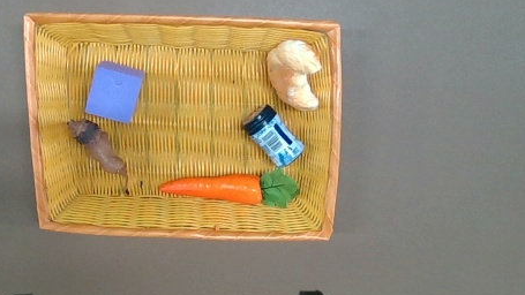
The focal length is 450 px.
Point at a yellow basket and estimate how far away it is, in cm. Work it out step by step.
Location: (46, 135)
Opposite edges: (30, 123), (340, 131)
Apparent span = √((340 − 30)² + (131 − 123)²) = 310 px
Physical span ≈ 39.8 cm
Depth = focal length × physical span / apparent span = 450 × 39.8 / 310 = 57.8 cm
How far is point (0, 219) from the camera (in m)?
0.658
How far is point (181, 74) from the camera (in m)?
0.612
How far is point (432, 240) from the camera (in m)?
0.655
